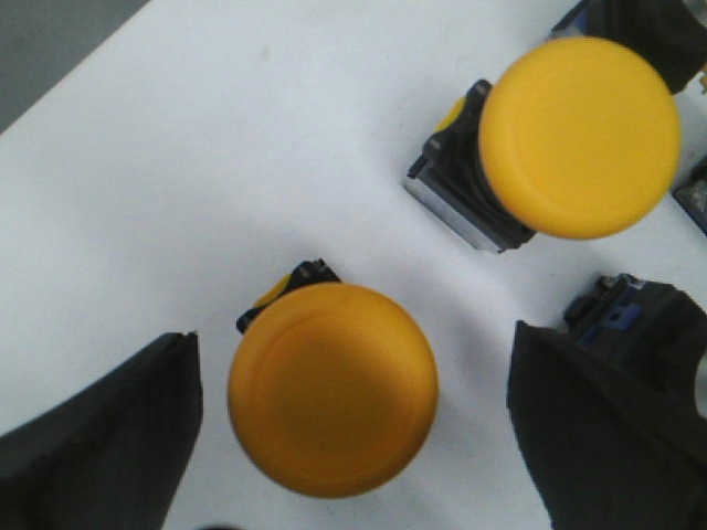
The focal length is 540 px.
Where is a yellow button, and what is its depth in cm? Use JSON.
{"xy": [333, 389], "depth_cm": 9.7}
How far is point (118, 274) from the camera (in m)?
0.168
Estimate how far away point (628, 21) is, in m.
0.143
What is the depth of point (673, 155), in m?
0.105
